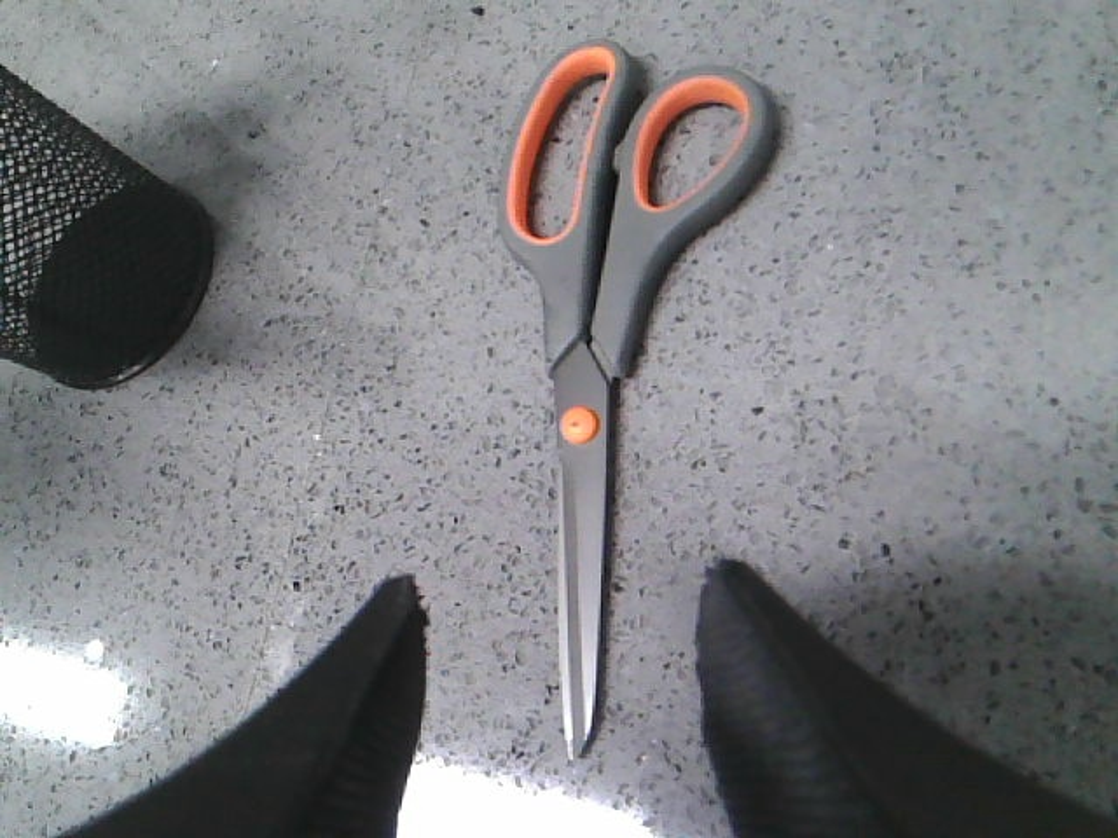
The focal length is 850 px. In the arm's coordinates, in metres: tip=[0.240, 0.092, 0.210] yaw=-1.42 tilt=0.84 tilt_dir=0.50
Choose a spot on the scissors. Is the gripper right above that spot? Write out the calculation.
Scissors: at (600, 271)
Where the gripper would land: (723, 689)
Error right in the picture: about -0.020 m
Error up in the picture: about 0.112 m
Picture right, in the arm's axes = (cos(yaw), sin(yaw)) = (cos(-1.42), sin(-1.42)) = (0.150, -0.989)
Picture up, in the arm's axes = (-sin(yaw), cos(yaw)) = (0.989, 0.150)
Move = error right * picture right + error up * picture up = -0.020 * (0.150, -0.989) + 0.112 * (0.989, 0.150) = (0.108, 0.037) m
New position = tip + move = (0.240, 0.092) + (0.108, 0.037) = (0.348, 0.129) m
Distance to move = sqrt(0.108^2 + 0.037^2) = 0.114 m
Lined up (within 0.02 m)? 0.114 >= 0.02, so no
